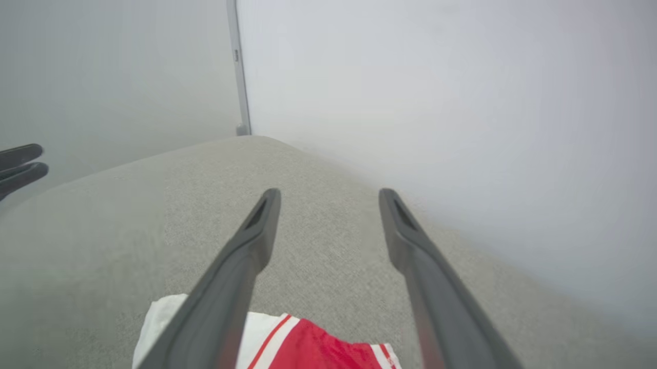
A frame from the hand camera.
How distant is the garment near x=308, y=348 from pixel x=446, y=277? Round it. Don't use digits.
Eighteen centimetres
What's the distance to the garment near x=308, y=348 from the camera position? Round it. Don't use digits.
Twenty centimetres
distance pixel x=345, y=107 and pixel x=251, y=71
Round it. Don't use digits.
Forty-seven centimetres
